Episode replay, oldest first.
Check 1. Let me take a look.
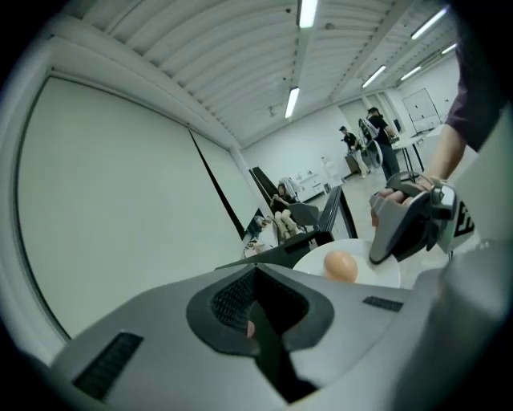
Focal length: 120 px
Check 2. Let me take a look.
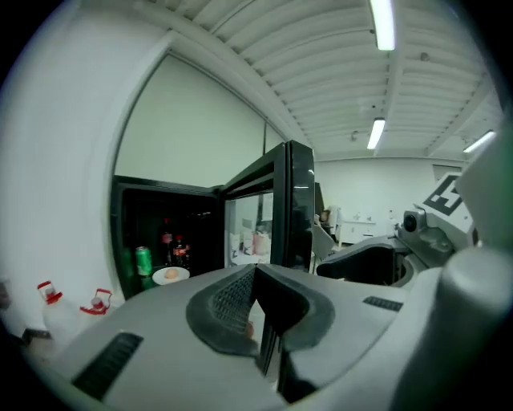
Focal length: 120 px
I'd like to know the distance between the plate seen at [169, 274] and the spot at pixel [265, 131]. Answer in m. 2.35 m
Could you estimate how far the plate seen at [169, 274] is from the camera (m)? 0.47 m
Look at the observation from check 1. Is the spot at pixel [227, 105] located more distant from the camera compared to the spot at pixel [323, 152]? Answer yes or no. no
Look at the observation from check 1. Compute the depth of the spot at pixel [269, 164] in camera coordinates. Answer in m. 4.27 m
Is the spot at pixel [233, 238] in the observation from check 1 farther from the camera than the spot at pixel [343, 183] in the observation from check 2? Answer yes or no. no
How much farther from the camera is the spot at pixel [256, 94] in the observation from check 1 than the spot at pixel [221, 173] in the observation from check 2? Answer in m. 0.74 m
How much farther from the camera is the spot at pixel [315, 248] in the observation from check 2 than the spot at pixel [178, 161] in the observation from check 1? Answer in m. 0.39 m
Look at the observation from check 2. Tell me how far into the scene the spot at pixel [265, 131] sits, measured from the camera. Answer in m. 2.00 m
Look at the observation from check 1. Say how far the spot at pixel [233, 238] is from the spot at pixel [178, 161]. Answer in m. 1.11 m
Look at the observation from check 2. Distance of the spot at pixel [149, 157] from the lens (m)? 0.75 m
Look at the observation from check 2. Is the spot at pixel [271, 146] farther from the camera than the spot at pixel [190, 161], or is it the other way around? the spot at pixel [271, 146]
